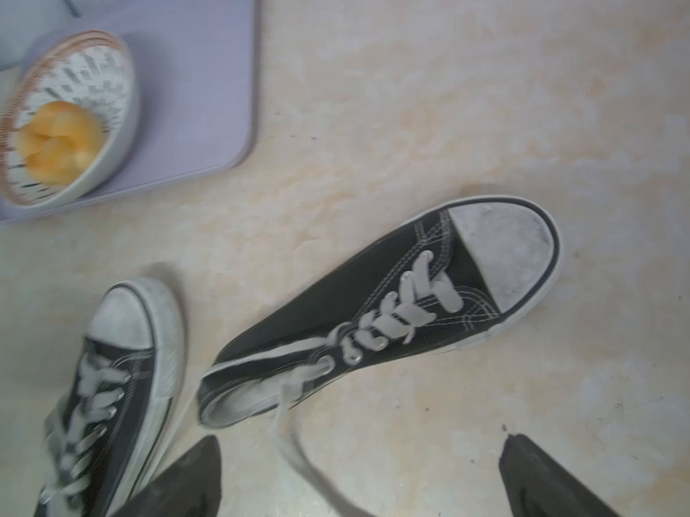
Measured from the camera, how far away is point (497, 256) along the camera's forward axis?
16.0 cm

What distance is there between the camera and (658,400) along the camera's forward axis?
0.495 feet

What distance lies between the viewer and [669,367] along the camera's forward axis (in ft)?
0.501

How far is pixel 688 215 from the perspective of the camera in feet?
0.545

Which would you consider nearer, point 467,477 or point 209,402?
point 467,477

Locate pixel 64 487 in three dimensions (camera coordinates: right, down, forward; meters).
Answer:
(-0.203, 0.155, 0.220)

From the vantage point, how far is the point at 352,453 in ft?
0.653

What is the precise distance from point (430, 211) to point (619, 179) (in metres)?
0.129

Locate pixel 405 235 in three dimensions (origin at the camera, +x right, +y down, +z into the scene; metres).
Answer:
(0.041, -0.014, 0.189)

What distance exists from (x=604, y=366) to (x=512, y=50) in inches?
9.02

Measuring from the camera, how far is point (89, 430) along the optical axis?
0.232m

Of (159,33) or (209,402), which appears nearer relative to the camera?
(209,402)

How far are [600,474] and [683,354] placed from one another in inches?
3.19

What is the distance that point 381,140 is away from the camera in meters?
0.250

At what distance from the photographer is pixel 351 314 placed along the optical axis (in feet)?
0.604

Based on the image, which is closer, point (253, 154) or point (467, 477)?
point (467, 477)

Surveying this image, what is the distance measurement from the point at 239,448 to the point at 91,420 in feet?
0.375
